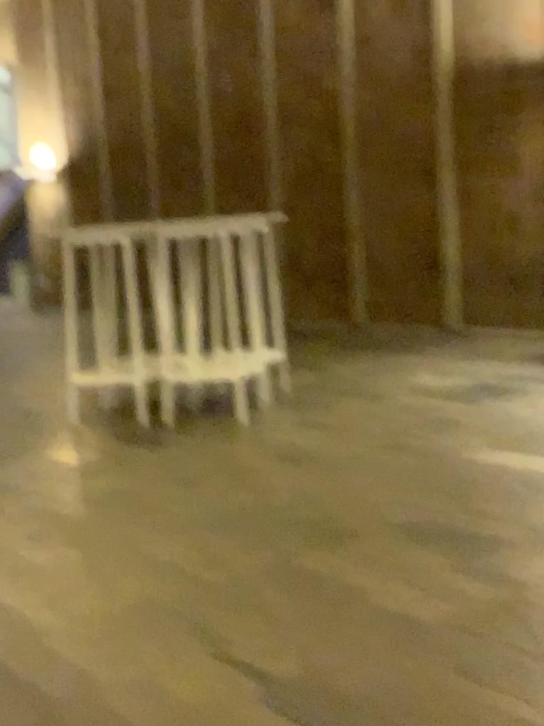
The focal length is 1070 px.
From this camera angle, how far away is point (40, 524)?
406cm

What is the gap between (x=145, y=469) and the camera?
4.78 meters

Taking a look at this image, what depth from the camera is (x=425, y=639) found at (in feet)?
9.34

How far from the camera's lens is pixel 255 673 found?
269cm

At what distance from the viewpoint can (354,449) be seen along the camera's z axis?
4927mm

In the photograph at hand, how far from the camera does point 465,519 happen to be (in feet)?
12.6

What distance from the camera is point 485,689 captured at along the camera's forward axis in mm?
2543

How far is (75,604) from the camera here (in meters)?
3.23
